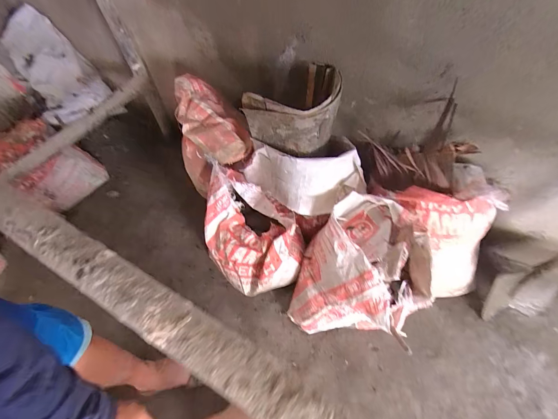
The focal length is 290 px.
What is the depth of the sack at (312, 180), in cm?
77.3
